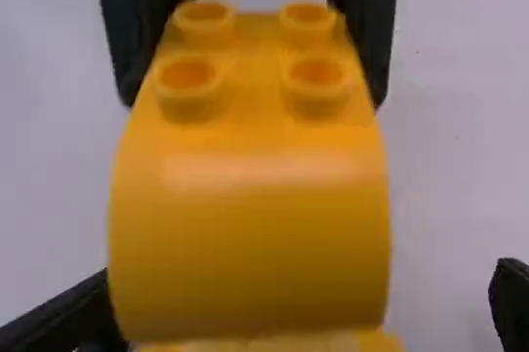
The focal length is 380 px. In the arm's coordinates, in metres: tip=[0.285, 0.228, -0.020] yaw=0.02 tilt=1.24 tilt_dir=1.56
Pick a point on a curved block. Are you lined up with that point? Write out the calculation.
Curved block: at (248, 235)
Going straight down, the gripper lands at: (316, 282)
Gap right in the picture ≈ -0.012 m
Gap up in the picture ≈ -0.020 m (measured parallel to the ground, though from here the point appears above the landing spot)
Picture right, in the arm's axes = (cos(yaw), sin(yaw)) = (cos(0.02), sin(0.02)) = (1.000, 0.020)
Picture up, in the arm's axes = (-sin(yaw), cos(yaw)) = (-0.020, 1.000)
Move = gap right × picture right + gap up × picture up = -0.012 × (1.000, 0.020) + (-0.020) × (-0.020, 1.000) = (-0.012, -0.020) m
New position = tip + move = (0.285, 0.228) + (-0.012, -0.020) = (0.273, 0.208) m
Distance to move = √((-0.012)² + (-0.020)²) = 0.023 m
Lined up (within 0.02 m)? 0.023 ≥ 0.02, so no
